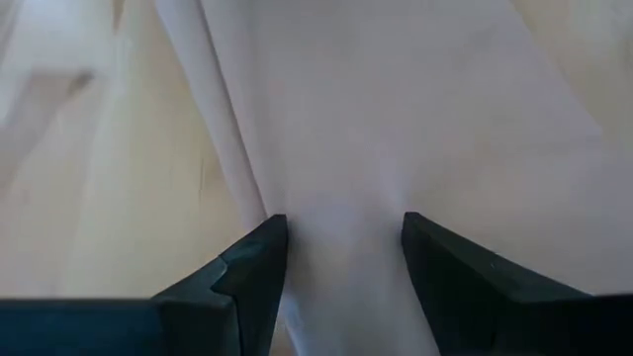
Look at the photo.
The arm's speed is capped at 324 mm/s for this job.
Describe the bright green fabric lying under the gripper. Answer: The fabric under the gripper isn't bright green; it is a pale pinkish-grey.
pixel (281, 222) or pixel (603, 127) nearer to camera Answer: pixel (281, 222)
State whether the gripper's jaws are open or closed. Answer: Open, with a gap between them
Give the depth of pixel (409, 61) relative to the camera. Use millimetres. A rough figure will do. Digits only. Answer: 126
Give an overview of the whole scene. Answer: A pale, pinkish-grey piece of fabric lies across a light wood-toned surface, with a fold or layered edge running along its left side. Two dark gripper fingers reach in from the bottom of the view, spread apart over the fabric. The image is somewhat blurry.
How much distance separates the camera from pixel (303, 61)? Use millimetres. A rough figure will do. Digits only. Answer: 125
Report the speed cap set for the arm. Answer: 324 mm/s
